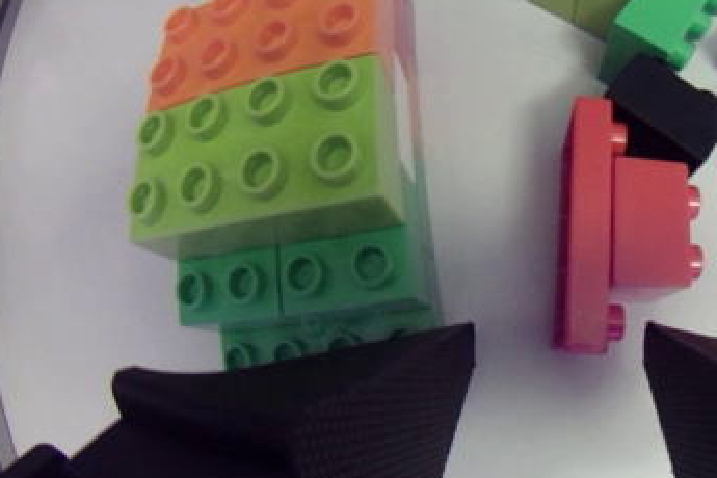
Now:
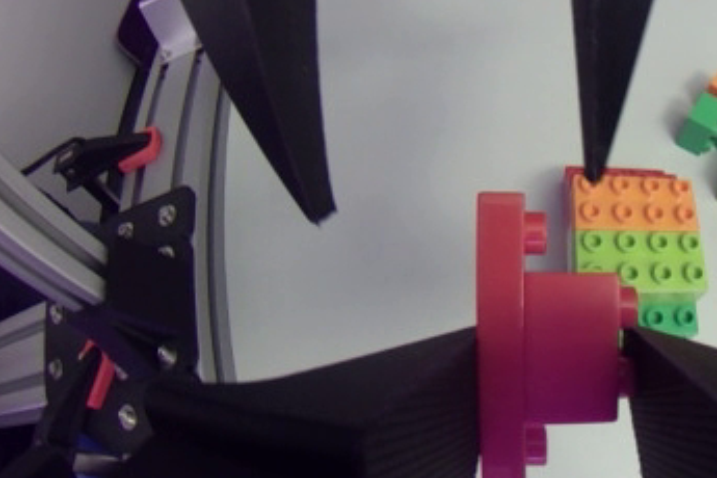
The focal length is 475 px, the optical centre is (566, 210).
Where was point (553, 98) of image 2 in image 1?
out of view
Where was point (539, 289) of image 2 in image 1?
moved
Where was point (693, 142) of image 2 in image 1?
out of view
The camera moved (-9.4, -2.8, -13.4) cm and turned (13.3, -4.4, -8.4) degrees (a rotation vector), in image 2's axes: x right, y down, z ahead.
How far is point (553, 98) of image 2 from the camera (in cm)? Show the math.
Match in image 1: out of view, so can't triangulate
Depth ≈ 33.8 cm
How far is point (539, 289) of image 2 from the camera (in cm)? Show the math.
Match in image 1: it moved, so can't triangulate
Depth ≈ 9.5 cm
